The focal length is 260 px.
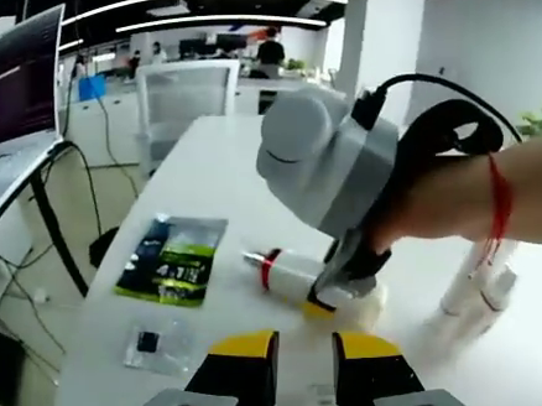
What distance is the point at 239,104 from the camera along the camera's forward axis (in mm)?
2259

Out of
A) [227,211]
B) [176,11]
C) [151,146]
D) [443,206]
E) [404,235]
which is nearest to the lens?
[443,206]

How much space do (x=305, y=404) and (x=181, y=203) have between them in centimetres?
35.4

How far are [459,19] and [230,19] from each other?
421.1 centimetres

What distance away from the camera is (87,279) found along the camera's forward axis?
1162 millimetres

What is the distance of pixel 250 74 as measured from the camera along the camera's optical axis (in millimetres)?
3574

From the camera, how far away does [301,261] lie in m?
0.265

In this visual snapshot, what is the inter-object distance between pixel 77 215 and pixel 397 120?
3434 millimetres

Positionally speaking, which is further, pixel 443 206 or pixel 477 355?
pixel 477 355

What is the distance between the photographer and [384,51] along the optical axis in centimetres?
238.5

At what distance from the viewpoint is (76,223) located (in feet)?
5.194

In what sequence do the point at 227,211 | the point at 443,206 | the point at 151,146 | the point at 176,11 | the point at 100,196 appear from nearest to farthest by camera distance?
the point at 443,206 < the point at 227,211 < the point at 151,146 < the point at 100,196 < the point at 176,11

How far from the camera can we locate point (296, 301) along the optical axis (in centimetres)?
25.6

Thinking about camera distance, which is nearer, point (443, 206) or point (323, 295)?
point (443, 206)

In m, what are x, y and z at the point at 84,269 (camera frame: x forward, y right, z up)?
(1.220, -1.105, -0.364)

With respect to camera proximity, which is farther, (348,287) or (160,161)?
(160,161)

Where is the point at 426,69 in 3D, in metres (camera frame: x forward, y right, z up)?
(2.844, 2.087, 1.898)

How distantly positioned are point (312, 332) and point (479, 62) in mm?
3455

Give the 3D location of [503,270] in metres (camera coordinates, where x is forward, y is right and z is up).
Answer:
(0.143, 0.183, -0.053)

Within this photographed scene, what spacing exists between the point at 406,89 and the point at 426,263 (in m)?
3.041

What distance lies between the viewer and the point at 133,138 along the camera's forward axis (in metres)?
2.317

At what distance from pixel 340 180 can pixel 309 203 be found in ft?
0.086

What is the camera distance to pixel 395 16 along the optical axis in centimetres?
215.7
